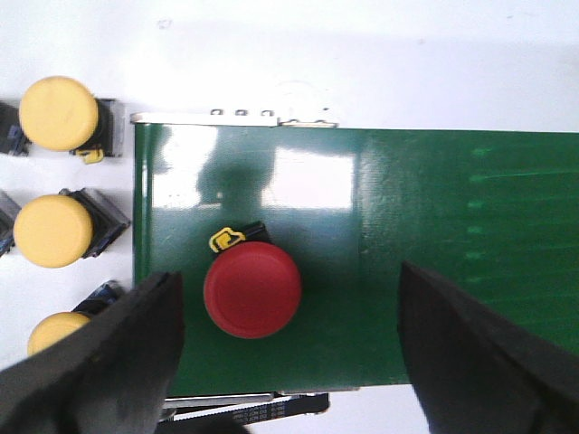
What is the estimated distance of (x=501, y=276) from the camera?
0.260 metres

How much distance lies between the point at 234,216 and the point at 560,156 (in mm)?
189

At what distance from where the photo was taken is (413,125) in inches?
12.68

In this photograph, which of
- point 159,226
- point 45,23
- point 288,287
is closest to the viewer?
point 288,287

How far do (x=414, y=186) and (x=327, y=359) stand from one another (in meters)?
0.109

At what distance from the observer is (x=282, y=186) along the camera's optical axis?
24.5 centimetres

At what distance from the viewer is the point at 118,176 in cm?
30.1

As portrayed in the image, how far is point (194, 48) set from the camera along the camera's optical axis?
0.995 ft

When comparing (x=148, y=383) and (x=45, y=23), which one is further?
(x=45, y=23)

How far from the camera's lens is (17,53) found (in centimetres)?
29.2

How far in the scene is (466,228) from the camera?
257mm

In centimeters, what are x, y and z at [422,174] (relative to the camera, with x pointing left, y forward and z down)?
(-7.4, 25.2, -1.4)

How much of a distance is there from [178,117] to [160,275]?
14.2 centimetres

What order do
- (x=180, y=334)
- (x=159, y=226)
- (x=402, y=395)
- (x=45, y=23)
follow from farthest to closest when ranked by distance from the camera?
(x=402, y=395) > (x=45, y=23) > (x=159, y=226) > (x=180, y=334)

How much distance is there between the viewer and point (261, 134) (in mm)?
242

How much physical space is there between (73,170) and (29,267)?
2.78 inches

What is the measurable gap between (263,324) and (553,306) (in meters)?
0.179

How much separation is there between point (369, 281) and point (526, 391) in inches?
7.58

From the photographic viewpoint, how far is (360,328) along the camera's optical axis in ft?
0.831

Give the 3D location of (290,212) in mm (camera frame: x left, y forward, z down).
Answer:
(0, 246, 8)

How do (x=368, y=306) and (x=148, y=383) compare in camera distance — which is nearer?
(x=148, y=383)

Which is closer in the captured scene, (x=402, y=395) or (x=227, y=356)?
(x=227, y=356)

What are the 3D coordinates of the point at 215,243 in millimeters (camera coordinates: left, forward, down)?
(40, 241, 24)
